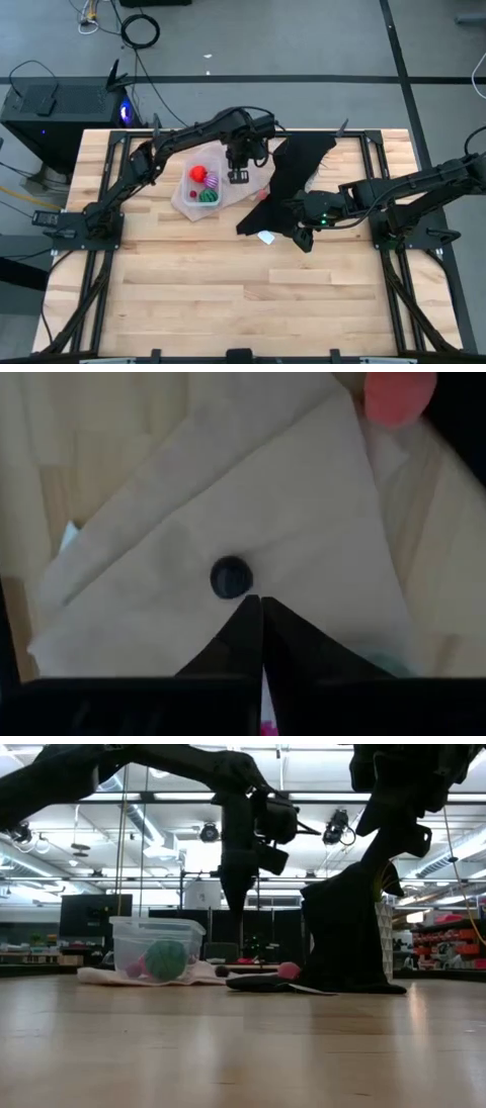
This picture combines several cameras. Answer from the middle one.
When the spot at (36, 558) and the spot at (279, 699) are compared by distance to the camera, the closer is the spot at (279, 699).
Of the spot at (382, 396) and the spot at (395, 483), the one sitting further away is the spot at (395, 483).
The camera sees the pale sheet at (210, 505) at a depth of 187 millimeters.
The scene depth at the spot at (53, 516) is 195 millimeters.
Taking depth into account, the spot at (149, 644) and the pale sheet at (210, 505) are 104 millimeters apart.
The real-world distance between the spot at (279, 699) and the spot at (382, 396) is approximately 137 millimeters.
